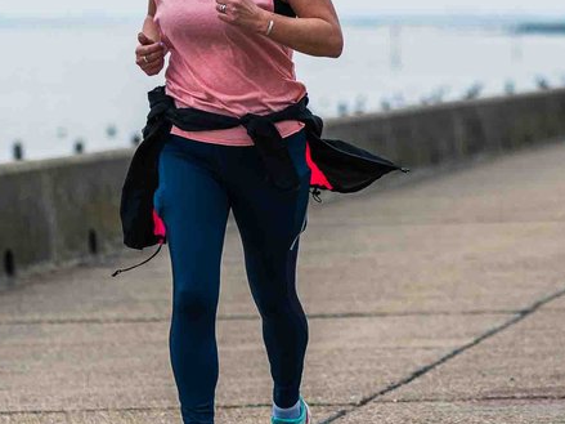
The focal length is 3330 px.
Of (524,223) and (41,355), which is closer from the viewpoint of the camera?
(41,355)

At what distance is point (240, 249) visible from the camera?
21512mm

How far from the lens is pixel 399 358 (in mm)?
13802

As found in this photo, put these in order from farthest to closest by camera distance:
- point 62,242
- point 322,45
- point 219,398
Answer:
point 62,242, point 219,398, point 322,45

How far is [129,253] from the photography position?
2147cm

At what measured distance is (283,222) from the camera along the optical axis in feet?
31.1

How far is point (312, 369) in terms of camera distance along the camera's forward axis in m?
13.6

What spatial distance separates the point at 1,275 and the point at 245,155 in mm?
9614

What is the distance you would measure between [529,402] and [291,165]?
271 cm

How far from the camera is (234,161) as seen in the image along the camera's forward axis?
30.9ft

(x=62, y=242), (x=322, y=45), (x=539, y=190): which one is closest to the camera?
(x=322, y=45)

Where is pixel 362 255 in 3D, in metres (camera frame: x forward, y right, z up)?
(20.42, 0.49, -0.27)

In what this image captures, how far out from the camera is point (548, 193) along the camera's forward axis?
88.1 ft

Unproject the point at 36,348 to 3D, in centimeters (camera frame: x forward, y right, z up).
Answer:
(1482, -109, -61)

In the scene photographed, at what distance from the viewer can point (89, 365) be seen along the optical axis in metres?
13.9

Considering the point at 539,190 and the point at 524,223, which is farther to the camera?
the point at 539,190

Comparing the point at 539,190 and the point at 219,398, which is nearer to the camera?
the point at 219,398

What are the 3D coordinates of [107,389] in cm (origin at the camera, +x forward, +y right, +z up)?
(1284, -67, -68)

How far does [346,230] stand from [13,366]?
29.9 feet

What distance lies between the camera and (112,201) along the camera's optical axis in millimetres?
21510

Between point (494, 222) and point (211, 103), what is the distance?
14.0m

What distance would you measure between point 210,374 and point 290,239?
45 centimetres

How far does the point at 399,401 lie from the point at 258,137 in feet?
9.76
